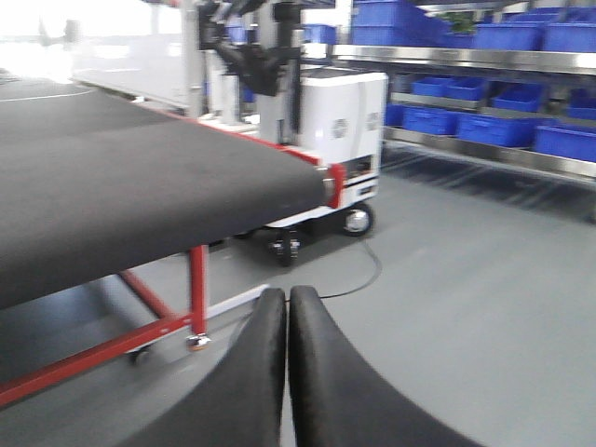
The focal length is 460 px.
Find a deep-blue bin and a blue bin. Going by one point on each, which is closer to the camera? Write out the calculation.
Deep-blue bin: pixel (429, 120), depth ≈ 320.3 cm
Blue bin: pixel (572, 142), depth ≈ 253.5 cm
Comparison: 253.5 < 320.3
Answer: blue bin
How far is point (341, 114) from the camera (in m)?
2.076
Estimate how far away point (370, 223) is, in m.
2.441
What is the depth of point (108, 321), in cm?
169.9
